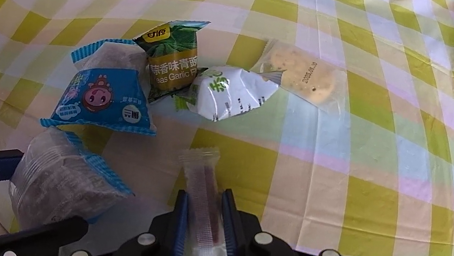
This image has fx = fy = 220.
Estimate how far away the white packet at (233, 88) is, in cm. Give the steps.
Actual size ~ 3.0 cm
Opposite edges: (224, 118), (240, 68)
Size in the image = sqrt((240 - 224)**2 + (118 - 68)**2) = 52 px
Depth = focal length * actual size / size in the image = 220 * 3.0 / 52 = 12.7 cm
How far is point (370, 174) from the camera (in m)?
0.131
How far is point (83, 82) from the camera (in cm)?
12.1
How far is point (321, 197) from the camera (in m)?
0.126
